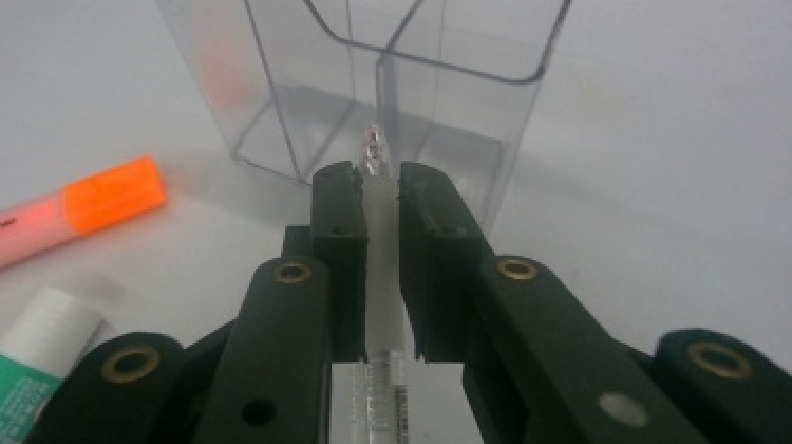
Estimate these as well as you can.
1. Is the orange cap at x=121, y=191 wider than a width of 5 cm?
No
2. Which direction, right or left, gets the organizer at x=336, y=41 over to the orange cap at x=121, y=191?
left
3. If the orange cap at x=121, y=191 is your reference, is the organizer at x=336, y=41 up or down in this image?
up
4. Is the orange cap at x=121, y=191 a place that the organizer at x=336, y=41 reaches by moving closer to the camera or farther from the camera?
farther
